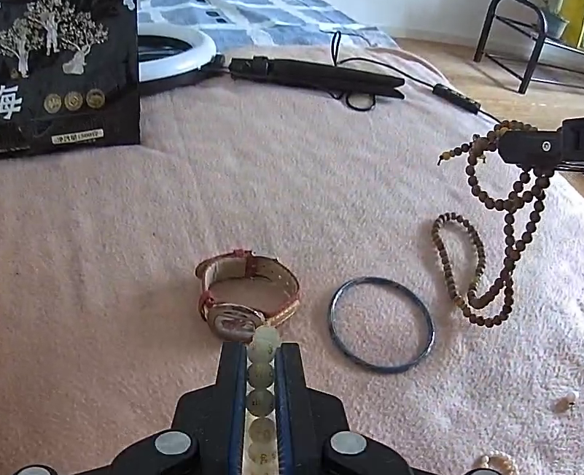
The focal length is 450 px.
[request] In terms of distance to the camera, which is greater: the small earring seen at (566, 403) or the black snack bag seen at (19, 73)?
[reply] The black snack bag.
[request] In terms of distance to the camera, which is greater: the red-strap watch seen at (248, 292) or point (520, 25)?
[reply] Point (520, 25).
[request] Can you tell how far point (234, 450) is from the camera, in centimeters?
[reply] Around 7.3 cm.
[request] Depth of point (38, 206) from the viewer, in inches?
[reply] Around 12.0 in.
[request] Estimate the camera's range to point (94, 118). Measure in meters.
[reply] Around 0.350 m.
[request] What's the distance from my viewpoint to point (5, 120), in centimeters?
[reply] Around 32.2 cm.
